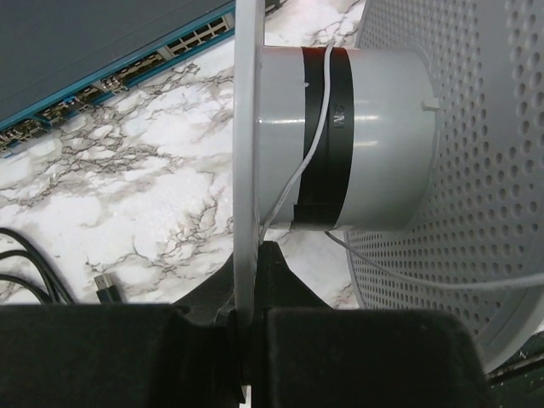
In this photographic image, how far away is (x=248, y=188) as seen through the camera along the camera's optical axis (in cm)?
6.5

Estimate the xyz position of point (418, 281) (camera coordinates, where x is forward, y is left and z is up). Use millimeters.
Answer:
(120, -52, -27)

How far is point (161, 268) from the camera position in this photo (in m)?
0.327

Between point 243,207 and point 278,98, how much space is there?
0.062 m

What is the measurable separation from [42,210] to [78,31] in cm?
17.8

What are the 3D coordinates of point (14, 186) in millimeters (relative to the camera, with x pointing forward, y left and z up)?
(340, 268, 22)

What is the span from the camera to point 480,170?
0.301 ft

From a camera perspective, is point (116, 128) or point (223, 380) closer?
point (223, 380)

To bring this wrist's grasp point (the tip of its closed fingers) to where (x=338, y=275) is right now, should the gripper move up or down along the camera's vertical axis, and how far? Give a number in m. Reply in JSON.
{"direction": "down", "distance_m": 0.045}

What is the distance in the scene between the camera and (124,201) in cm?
33.0

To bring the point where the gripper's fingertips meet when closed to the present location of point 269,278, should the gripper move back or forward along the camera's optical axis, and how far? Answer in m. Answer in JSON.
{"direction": "back", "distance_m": 0.050}

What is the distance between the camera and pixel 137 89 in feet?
1.076

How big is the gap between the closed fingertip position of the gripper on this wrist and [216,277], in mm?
51

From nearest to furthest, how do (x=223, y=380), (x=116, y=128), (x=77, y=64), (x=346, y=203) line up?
(x=223, y=380), (x=346, y=203), (x=77, y=64), (x=116, y=128)

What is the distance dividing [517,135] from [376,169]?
44 millimetres

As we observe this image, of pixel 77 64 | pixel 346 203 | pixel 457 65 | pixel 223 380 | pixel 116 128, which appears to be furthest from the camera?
pixel 116 128

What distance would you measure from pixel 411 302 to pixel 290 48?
0.355 feet

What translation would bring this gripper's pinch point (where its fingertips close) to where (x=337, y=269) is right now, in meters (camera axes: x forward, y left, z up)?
(0.163, -0.065, -0.039)

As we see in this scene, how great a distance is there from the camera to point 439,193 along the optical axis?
111mm

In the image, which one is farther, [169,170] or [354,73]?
[169,170]

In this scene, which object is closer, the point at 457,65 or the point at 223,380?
the point at 223,380

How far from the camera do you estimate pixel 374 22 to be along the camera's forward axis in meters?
0.170

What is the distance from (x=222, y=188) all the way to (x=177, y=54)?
0.133 m

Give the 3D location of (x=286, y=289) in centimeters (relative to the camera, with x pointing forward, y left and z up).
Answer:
(9.0, -0.3, -2.2)

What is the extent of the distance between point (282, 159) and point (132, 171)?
25.8 cm

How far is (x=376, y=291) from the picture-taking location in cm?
16.3

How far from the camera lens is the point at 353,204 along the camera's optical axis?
12.6 cm
